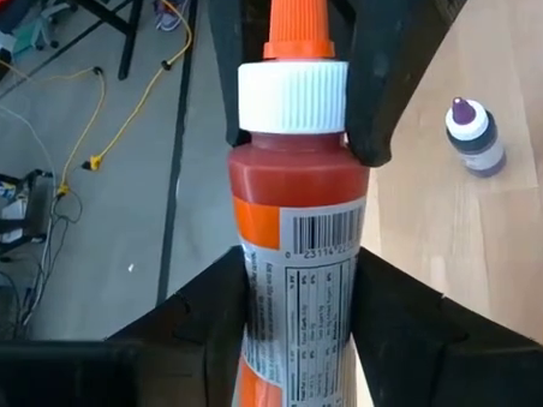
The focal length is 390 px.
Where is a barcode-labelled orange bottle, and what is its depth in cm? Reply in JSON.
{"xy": [299, 177], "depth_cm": 8.3}
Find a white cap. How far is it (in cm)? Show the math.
Pixel: (291, 90)
Opposite edges: (238, 97), (345, 97)
Size in the image = 345 − 238 = 107 px
Real size ≈ 2.5 cm
Depth = focal length × real size ÷ size in the image = 390 × 2.5 ÷ 107 = 9.1 cm
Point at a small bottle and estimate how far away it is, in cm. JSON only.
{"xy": [470, 123], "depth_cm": 28.8}
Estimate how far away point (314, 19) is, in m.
0.09
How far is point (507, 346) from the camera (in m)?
0.06
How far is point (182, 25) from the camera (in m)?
2.43
